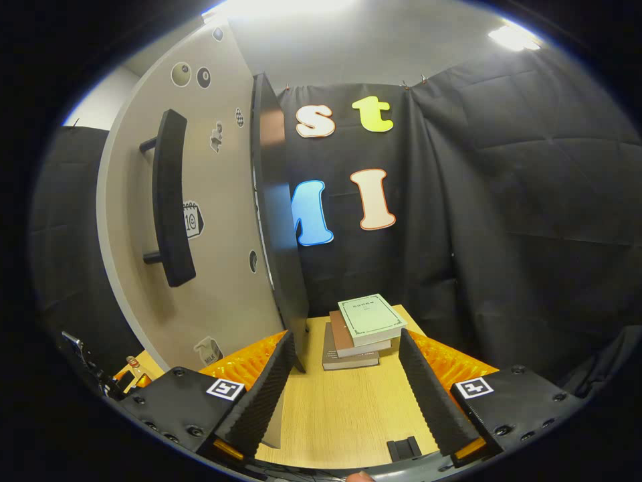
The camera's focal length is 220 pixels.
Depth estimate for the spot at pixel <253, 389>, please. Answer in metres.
0.073 metres
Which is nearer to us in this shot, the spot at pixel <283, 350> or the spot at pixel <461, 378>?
the spot at pixel <461, 378>
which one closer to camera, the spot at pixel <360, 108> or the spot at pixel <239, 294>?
the spot at pixel <239, 294>
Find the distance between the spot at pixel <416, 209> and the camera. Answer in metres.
0.931 metres
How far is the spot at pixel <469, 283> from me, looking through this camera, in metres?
0.740 metres
